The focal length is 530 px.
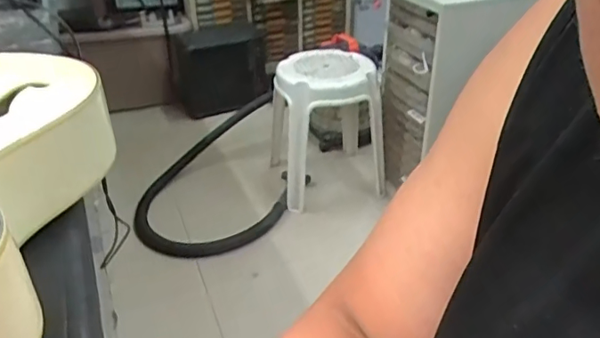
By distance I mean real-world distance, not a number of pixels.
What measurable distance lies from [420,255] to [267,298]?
1222 mm

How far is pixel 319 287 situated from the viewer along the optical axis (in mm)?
1588

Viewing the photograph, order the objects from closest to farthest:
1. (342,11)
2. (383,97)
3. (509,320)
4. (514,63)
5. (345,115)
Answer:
(509,320), (514,63), (383,97), (345,115), (342,11)

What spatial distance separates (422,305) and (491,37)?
56.98 inches

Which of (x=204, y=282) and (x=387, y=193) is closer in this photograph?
(x=204, y=282)

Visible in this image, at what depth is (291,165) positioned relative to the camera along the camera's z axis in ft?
5.549

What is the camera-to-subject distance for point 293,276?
155.7cm

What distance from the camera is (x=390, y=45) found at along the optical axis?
5.403ft

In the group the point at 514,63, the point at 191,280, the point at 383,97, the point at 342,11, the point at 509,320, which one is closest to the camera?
the point at 509,320

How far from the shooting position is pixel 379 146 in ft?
5.878

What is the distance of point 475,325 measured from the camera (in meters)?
0.264

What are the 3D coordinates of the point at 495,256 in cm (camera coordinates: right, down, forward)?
(9.2, 4.1, 25.1)

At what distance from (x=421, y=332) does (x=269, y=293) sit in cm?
122.6

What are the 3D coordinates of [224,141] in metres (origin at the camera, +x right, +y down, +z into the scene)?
(-0.273, -0.098, 1.929)

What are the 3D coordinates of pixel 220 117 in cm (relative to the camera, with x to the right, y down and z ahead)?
(-30.6, -19.7, 204.5)

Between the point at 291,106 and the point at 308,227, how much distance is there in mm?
385

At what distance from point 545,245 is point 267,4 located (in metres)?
2.448

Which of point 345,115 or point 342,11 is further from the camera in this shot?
point 342,11

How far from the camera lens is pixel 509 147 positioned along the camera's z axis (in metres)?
0.259

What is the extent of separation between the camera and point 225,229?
189.6cm

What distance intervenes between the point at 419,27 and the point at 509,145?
1.312 m

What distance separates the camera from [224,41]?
250.8 cm

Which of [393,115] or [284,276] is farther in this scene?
[393,115]
